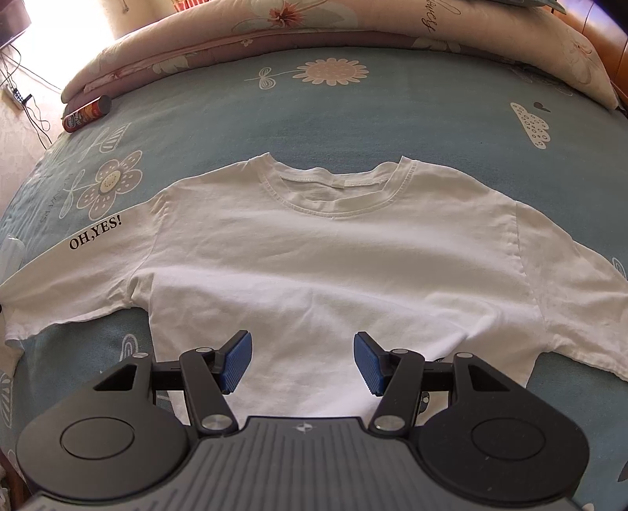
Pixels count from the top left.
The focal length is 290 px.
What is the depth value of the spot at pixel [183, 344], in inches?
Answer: 9.3
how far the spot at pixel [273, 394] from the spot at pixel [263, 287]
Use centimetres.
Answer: 9.3
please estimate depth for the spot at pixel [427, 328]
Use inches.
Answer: 7.9
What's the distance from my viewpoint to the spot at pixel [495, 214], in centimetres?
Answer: 26.7
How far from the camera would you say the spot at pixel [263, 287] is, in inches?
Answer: 10.1
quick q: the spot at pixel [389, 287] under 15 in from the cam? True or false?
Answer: true
